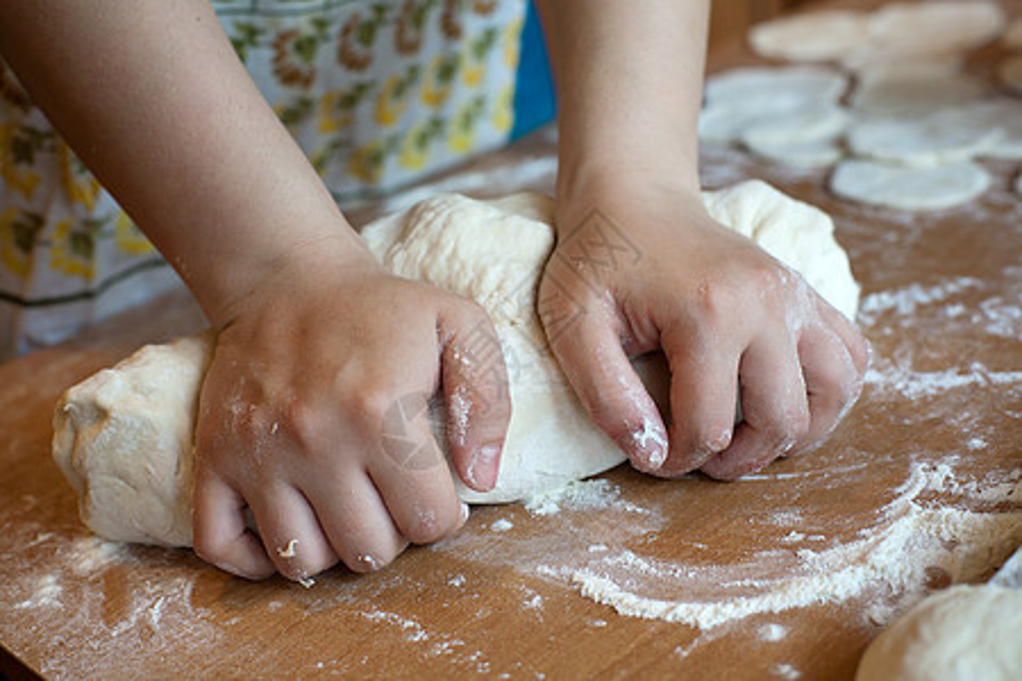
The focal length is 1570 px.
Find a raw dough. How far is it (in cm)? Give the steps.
Pixel: (457, 257)
Endpoints: (62, 461), (832, 230)
Size in the image = sqrt((832 - 62)**2 + (461 - 230)**2) = 804 px
Physical size ~ 31.0 cm
Distance = focal length * physical size / size in the image = 1570 * 31.0 / 804 = 60.5 cm
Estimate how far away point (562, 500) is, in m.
0.609
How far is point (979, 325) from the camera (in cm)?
69.2
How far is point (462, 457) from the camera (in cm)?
56.8
